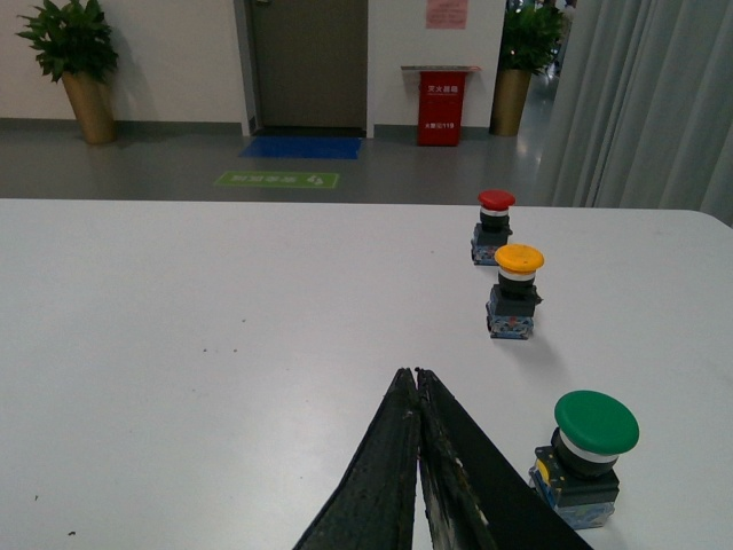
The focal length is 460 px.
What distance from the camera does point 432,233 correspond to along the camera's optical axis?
559 millimetres

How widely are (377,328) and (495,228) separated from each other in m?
0.172

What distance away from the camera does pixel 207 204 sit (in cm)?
63.4

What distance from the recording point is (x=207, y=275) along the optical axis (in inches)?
18.72

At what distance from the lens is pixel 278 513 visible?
254 mm

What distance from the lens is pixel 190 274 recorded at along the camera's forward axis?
478 mm

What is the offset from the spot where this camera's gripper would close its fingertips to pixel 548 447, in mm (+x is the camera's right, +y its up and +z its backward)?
(87, -65, -138)

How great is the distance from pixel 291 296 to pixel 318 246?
0.339ft

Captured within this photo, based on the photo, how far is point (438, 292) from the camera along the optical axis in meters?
0.447

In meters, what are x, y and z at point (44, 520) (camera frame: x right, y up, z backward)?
(-0.179, -0.133, -0.250)

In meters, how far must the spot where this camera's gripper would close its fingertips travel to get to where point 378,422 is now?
0.022

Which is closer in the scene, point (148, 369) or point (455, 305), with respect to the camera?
point (148, 369)

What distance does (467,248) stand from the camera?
527 mm

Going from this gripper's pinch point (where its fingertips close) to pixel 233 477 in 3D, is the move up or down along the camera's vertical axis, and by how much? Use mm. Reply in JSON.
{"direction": "down", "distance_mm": 96}

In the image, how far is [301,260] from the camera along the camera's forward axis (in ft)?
1.652

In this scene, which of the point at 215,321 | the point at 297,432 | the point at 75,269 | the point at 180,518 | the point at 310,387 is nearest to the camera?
the point at 180,518

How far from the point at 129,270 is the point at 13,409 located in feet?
0.640

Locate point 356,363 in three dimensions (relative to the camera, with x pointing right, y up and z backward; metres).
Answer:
(-0.009, -0.066, -0.361)

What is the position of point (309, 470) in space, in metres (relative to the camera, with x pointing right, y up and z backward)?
(-0.035, -0.116, -0.278)

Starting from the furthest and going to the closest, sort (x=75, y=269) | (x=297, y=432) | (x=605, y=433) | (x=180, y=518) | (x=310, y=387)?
(x=75, y=269) → (x=310, y=387) → (x=297, y=432) → (x=180, y=518) → (x=605, y=433)

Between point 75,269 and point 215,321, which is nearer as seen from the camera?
point 215,321

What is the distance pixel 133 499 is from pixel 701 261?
587 millimetres

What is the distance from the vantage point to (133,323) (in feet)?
1.328

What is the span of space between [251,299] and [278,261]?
7.6cm

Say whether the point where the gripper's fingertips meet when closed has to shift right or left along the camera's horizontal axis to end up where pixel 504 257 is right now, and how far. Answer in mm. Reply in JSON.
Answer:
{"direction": "right", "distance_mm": 99}

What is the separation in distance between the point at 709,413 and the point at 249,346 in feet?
1.142

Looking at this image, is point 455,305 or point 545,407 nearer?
point 545,407
